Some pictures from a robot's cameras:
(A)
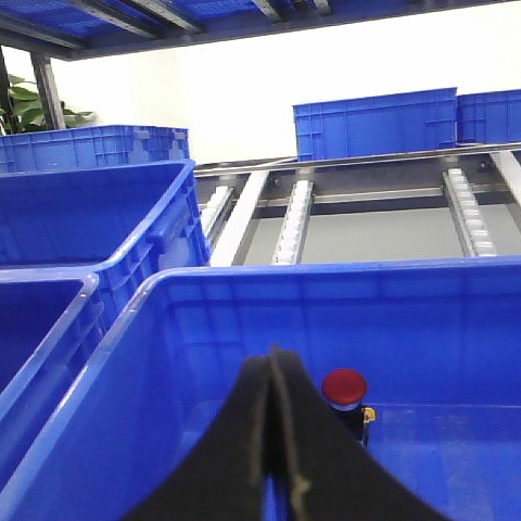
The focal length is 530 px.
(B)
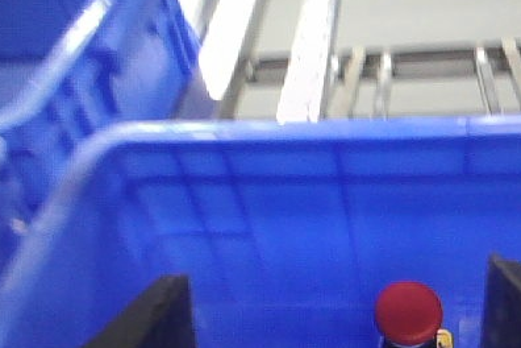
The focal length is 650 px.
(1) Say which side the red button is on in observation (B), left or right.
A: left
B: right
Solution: B
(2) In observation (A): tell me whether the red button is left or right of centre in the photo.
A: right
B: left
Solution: A
